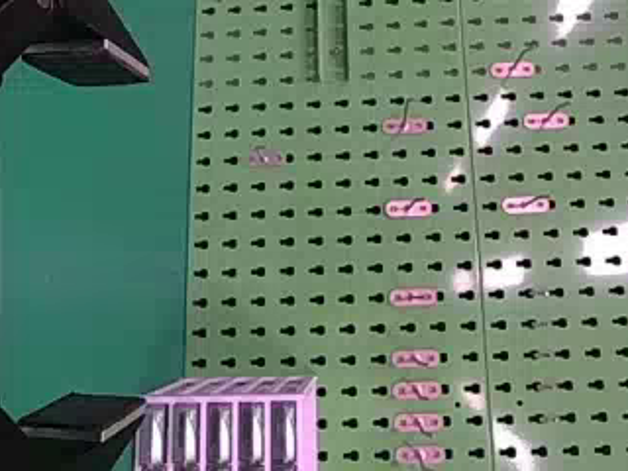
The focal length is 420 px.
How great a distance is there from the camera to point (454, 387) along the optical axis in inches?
26.03

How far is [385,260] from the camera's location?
0.704 m

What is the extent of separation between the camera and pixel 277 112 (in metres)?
0.767

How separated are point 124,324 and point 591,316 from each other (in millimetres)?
697

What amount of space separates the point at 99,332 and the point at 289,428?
254 millimetres

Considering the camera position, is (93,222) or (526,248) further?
(526,248)

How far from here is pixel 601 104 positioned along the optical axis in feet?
2.285

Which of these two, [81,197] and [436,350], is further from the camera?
[436,350]

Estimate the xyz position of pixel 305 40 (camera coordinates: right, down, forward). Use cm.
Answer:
(-1.4, -35.9, 78.2)

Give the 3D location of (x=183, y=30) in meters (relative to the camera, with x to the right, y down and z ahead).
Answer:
(-0.226, -0.358, 0.761)

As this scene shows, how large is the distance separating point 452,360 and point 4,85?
2.157 ft

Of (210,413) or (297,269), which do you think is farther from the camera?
(297,269)

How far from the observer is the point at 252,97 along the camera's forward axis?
0.778m

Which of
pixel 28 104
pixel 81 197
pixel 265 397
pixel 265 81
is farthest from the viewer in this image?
pixel 265 81

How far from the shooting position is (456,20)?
751 mm

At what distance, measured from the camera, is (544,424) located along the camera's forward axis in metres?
0.635

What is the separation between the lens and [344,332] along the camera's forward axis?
727 mm

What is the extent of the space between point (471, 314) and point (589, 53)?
51.2 cm

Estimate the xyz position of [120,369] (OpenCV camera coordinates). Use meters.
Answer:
(-0.238, 0.167, 0.543)

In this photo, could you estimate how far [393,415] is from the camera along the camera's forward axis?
66.7 cm

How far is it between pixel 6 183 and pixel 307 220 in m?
0.424

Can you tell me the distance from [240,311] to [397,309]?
262 millimetres

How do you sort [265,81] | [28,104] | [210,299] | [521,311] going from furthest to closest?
[265,81] > [210,299] > [521,311] > [28,104]
